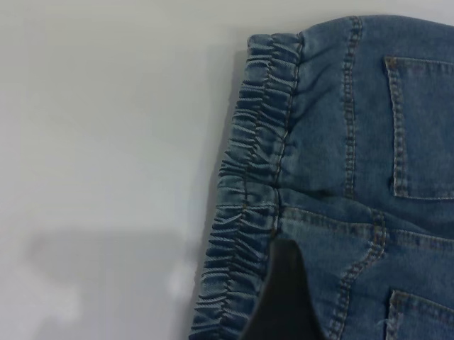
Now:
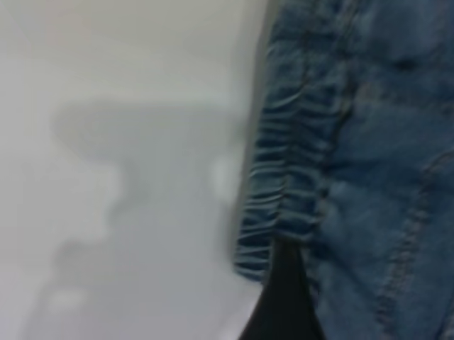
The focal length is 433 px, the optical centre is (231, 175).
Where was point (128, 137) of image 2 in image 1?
[112, 261]
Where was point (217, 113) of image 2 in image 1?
[183, 240]
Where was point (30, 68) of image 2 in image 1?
[39, 210]
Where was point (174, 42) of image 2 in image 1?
[151, 188]
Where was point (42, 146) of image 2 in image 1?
[42, 271]
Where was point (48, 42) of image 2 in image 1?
[55, 191]
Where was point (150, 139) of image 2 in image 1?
[129, 262]
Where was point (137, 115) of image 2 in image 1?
[120, 244]
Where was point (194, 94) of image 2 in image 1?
[165, 226]
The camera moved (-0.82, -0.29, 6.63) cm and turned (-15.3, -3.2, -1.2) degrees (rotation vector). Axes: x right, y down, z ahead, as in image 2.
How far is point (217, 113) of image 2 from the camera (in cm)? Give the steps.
In image 1: (183, 240)
Lens distortion: small
Without the rotation = (183, 240) rotated by (15.3, 3.2, 1.2) degrees = (208, 123)
Shift in y = 123 − 113 = 10 px
Pixels from centre = 123 − 175 = -52 px
Depth = (focal length × move down − pixels from centre × move ahead) ÷ shift = (433 × (-0.29) − (-52) × 6.63) ÷ 10 = (-125.57 − (-344.76)) ÷ 10 = 219.19 ÷ 10 = 21.9 cm
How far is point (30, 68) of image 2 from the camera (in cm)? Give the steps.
In image 1: (39, 210)
Lens distortion: small
Without the rotation = (39, 210) rotated by (15.3, 3.2, 1.2) degrees = (65, 90)
Shift in x = 65 − 30 = 35 px
Pixels from centre = 65 − 231 = -166 px
Depth = (focal length × move right − pixels from centre × move ahead) ÷ shift = (433 × (-0.82) − (-166) × 6.63) ÷ 35 = (-355.06 − (-1100.58)) ÷ 35 = 745.52 ÷ 35 = 21.3 cm
